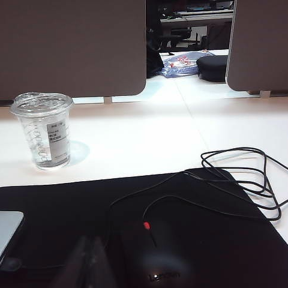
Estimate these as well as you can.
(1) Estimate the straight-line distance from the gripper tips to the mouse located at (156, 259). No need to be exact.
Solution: 170 mm
